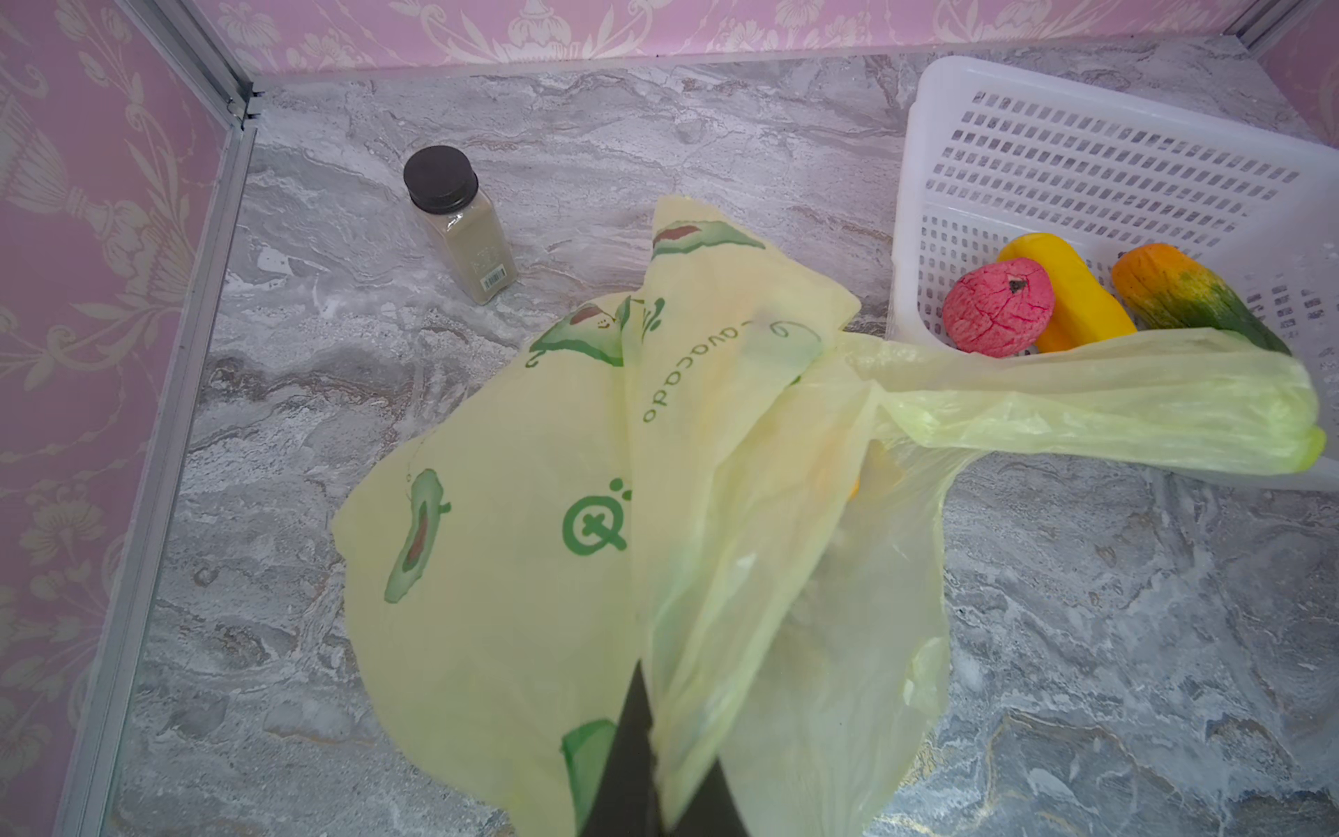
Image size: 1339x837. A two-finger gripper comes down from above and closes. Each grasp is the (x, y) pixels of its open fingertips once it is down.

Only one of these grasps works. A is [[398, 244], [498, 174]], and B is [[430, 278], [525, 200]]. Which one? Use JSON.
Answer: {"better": "A", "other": "slips"}

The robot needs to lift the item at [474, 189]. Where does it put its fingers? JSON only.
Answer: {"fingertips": [[404, 227], [501, 190]]}

